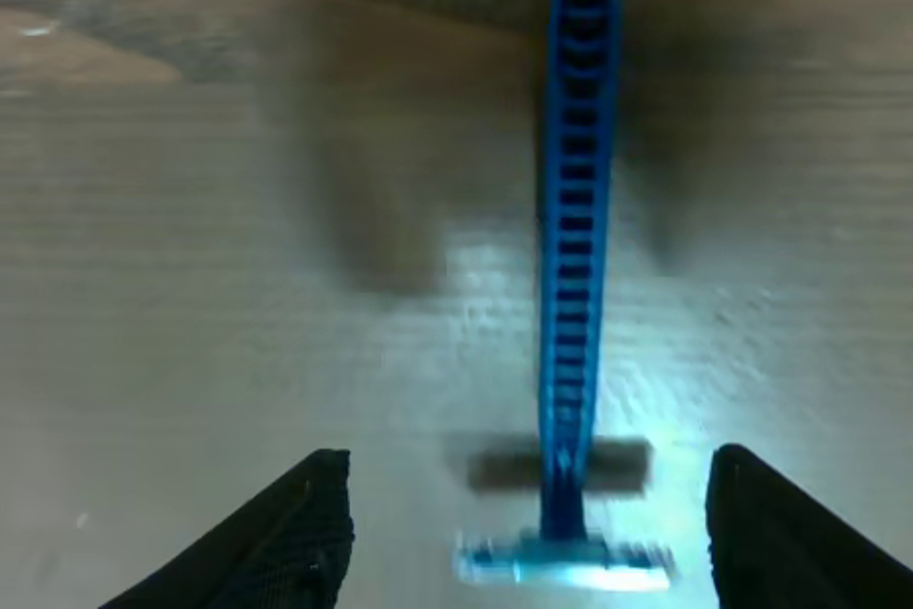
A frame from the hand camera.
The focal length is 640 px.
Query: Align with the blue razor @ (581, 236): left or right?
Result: right
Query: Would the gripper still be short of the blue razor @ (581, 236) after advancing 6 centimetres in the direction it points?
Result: no
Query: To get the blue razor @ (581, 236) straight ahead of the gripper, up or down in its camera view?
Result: up
